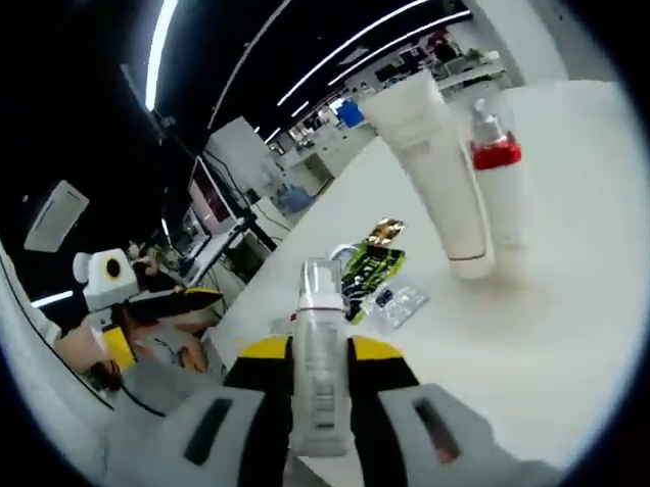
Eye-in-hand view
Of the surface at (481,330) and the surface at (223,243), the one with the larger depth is the surface at (223,243).
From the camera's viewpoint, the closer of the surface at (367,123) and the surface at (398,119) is the surface at (398,119).
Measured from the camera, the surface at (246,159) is 428 cm away.
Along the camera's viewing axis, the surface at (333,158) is 283 cm out.
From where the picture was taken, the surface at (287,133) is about 501 cm away.
